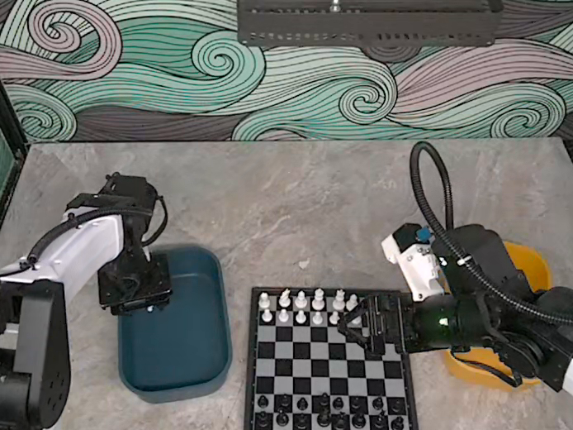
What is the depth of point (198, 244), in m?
1.09
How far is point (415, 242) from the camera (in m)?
0.70
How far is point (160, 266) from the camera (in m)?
0.87
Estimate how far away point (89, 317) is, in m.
0.99
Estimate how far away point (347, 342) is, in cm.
93.8
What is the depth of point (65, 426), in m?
0.87
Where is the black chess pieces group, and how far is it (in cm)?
(319, 412), 85.0 cm
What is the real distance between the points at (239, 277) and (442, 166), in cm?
44.2
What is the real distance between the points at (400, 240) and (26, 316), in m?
0.42
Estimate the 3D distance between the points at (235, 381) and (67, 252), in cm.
42.3
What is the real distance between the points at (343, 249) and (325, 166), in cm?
20.4
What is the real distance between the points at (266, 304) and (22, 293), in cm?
49.7
